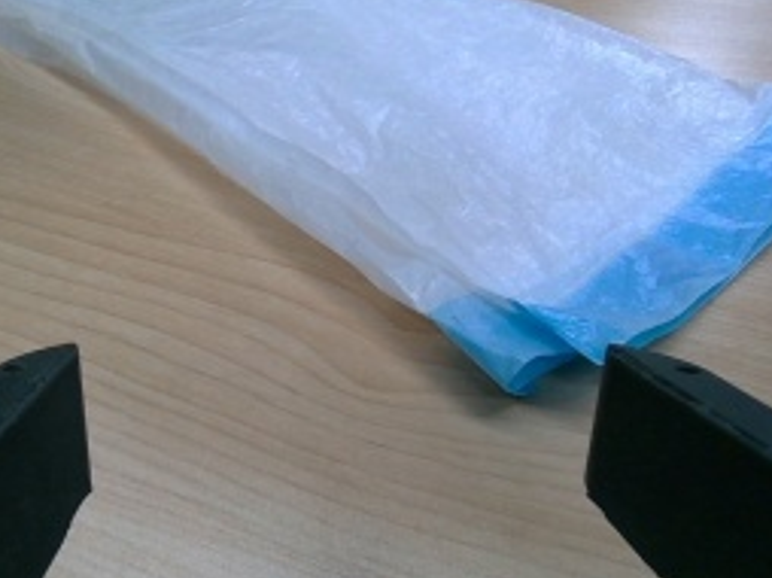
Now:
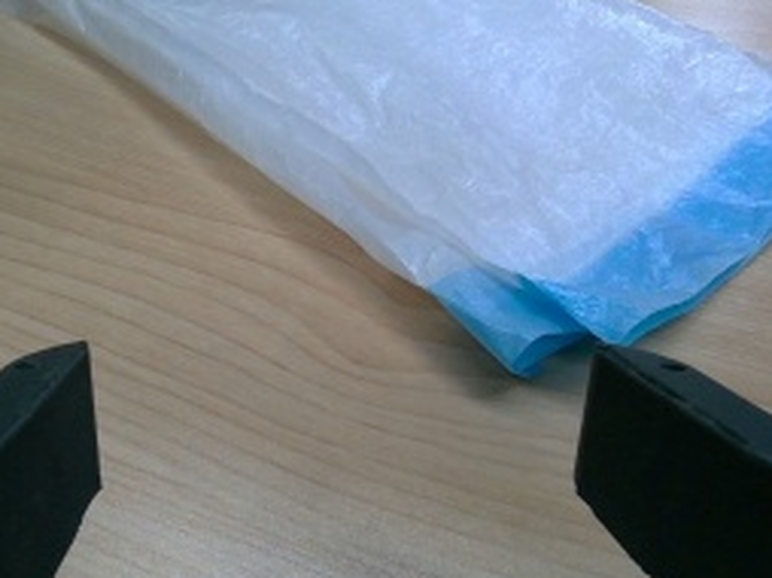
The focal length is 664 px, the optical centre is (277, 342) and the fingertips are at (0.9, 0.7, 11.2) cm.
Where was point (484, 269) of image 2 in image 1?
[480, 295]
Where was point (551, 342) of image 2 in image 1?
[544, 362]
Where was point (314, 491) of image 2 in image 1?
[327, 506]
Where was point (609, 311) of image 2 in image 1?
[598, 333]
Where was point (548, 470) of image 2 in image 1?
[545, 483]
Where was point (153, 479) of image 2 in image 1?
[176, 499]
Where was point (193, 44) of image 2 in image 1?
[200, 84]
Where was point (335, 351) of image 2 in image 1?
[342, 374]
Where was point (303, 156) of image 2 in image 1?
[308, 191]
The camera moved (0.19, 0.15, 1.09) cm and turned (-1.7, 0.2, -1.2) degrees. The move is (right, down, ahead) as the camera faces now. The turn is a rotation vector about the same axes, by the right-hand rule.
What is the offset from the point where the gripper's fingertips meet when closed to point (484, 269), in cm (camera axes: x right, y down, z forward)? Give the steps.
Same point in image 1: (480, 295)
Lens distortion: small
Without the rotation = (480, 295) rotated by (1.7, -0.2, 1.2) degrees = (479, 279)
Parallax in y = 279 - 269 = 10 px
Pixels from centre = 279 - 342 = -63 px
Depth = (focal length * move down - pixels from centre * move ahead) / parallax = (664 * 0.15 - (-63) * 1.09) / 10 = (99.6 - (-68.67)) / 10 = 168.27 / 10 = 16.8 cm
Right of the camera = (x - centre x) * depth / focal length = (484 - 277) * 16.8 / 664 = 5.2 cm
Down from the camera = (y - centre y) * depth / focal length = (269 - 342) * 16.8 / 664 = -1.8 cm
Offset = (right, down, depth) - fingertips = (5.2, -1.8, 16.8) - (0.9, 0.7, 11.2) = (4.3, -2.5, 5.6) cm
Is that point where the fingertips would close? no
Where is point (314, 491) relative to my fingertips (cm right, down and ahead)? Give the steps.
Same point in image 1: (327, 506)
Lens distortion: small
Without the rotation = (327, 506) rotated by (1.7, -0.2, 1.2) degrees = (321, 486)
Parallax in x = 321 - 314 = 7 px, too small to triangulate
Estimated depth: about 13.9 cm
Right of the camera = (x - centre x) * depth / focal length = (314 - 277) * 13.9 / 664 = 0.8 cm
Down from the camera = (y - centre y) * depth / focal length = (491 - 342) * 13.9 / 664 = 3.1 cm
Offset = (right, down, depth) - fingertips = (0.8, 3.1, 13.9) - (0.9, 0.7, 11.2) = (-0.1, 2.4, 2.7) cm
Is that point where the fingertips would close? no
